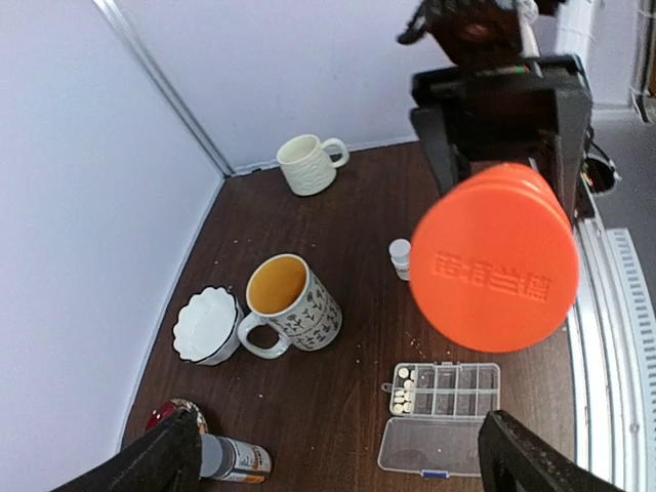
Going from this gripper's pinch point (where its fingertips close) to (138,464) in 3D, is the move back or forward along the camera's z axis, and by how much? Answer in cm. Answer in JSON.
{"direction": "back", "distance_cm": 3.2}

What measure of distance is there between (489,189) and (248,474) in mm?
411

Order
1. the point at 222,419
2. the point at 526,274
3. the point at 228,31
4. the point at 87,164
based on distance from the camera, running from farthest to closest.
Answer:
the point at 228,31 → the point at 87,164 → the point at 222,419 → the point at 526,274

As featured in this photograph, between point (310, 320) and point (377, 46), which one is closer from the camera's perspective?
point (310, 320)

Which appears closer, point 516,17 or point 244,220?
point 516,17

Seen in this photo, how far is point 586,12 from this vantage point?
0.288 metres

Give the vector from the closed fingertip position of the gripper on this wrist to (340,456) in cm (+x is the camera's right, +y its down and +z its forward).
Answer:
(0.3, 19.2, 28.1)

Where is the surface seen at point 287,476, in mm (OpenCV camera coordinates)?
(-64, 282, 379)

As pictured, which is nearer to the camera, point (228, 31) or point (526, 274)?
point (526, 274)

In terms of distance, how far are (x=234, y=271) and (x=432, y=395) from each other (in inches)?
16.65

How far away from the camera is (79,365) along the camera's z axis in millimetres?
473

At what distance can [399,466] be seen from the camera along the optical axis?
1.128 feet

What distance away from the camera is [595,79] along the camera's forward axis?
0.490 meters

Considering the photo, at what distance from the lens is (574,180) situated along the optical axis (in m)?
0.134

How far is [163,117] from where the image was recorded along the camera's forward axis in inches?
27.69

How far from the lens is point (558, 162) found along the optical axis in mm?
139

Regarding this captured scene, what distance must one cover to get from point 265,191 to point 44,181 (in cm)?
46.5

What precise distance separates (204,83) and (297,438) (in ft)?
2.453

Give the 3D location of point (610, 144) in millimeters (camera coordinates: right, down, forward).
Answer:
(501, -206, 475)

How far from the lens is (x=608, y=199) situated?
16.64 inches

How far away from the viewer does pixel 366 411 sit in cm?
39.9

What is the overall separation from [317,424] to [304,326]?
0.132 m

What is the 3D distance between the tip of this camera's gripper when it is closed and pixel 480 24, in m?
0.149

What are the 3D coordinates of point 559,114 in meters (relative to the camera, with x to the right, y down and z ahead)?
(0.107, -0.069, 0.134)

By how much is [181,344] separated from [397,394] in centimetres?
35.9

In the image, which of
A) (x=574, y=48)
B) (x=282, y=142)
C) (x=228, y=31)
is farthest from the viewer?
(x=282, y=142)

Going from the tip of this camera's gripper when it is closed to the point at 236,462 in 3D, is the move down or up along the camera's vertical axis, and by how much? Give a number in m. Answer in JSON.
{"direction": "down", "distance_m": 0.179}
